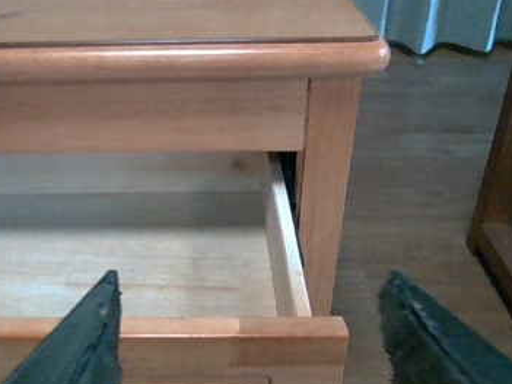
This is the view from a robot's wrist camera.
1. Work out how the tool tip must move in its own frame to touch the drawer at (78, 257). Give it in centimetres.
10.9 centimetres left, 25.8 centimetres down, 31.3 centimetres forward
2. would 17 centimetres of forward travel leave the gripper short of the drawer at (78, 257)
Yes
